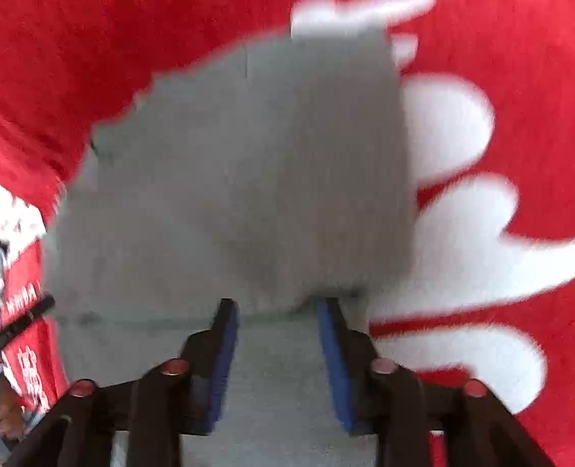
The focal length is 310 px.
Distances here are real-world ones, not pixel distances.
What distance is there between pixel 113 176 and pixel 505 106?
35.1 cm

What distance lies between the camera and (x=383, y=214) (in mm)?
154

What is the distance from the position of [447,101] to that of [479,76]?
32mm

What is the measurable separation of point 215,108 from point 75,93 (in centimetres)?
19.4

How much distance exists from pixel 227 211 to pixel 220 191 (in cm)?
1.8

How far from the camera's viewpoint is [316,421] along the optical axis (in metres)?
0.15

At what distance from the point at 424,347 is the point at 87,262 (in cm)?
34.0

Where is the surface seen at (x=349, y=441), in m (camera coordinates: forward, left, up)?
(0.143, -0.035, -0.115)

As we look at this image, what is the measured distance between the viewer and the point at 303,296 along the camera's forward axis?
16.7cm

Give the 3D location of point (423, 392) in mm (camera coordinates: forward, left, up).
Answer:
(69, -36, -42)

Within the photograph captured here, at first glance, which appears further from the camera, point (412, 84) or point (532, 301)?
point (412, 84)

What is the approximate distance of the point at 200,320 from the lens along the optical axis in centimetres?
20.3

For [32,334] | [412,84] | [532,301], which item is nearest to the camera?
[532,301]

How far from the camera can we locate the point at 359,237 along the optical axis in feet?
0.52

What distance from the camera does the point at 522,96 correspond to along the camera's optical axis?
0.13 m

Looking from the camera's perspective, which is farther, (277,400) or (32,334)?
(32,334)

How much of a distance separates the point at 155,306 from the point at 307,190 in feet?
0.50

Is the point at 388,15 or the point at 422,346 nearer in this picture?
the point at 422,346

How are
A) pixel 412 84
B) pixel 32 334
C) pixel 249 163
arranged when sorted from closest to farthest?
pixel 412 84
pixel 249 163
pixel 32 334

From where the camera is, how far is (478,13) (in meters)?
0.15

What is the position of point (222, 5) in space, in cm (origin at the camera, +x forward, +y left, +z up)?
(21.8, 5.5, 20.1)

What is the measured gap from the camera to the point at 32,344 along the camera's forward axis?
46.2 cm

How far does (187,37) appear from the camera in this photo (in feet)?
0.80
